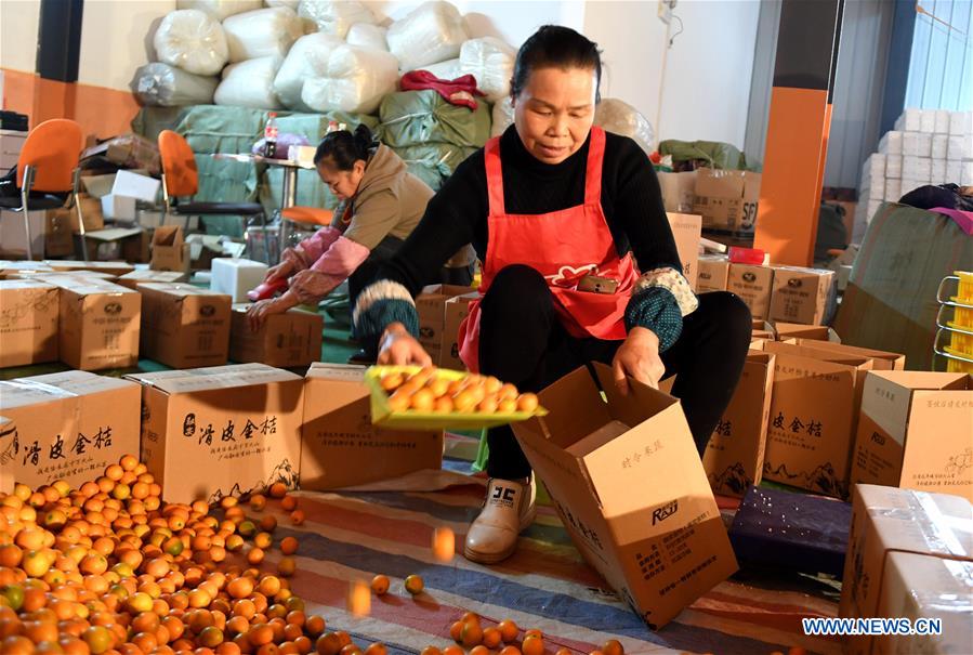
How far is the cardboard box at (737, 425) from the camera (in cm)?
221.5
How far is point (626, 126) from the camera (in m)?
3.939
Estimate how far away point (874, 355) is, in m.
2.412
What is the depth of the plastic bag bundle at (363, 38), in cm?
665.6
